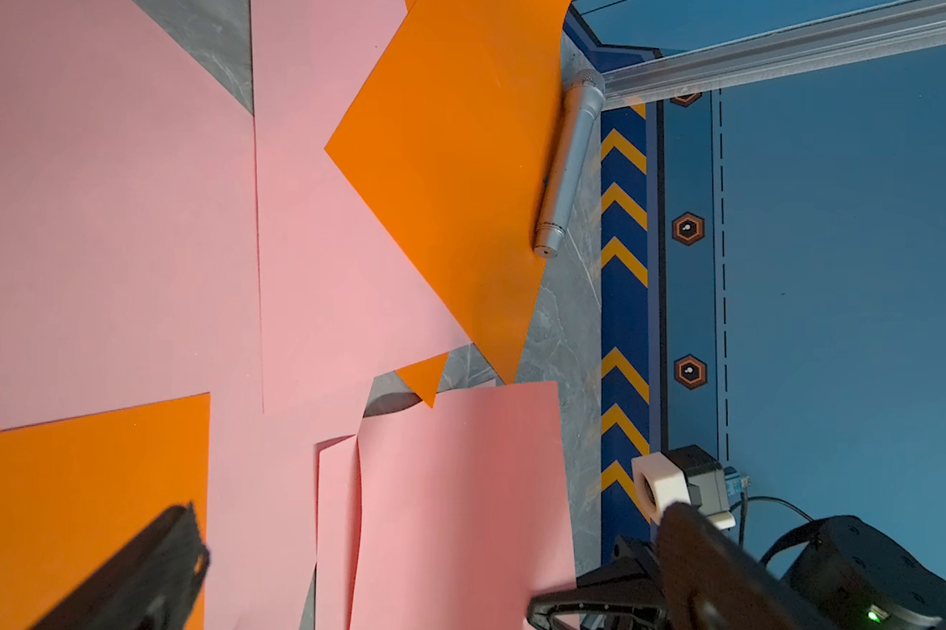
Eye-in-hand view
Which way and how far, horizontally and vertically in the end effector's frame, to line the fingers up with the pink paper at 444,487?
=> Right by 0.9cm, down by 22.4cm.
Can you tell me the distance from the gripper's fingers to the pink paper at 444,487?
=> 29.5cm.
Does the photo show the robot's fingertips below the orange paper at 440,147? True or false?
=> True.
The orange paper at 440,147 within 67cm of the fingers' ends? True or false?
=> True.
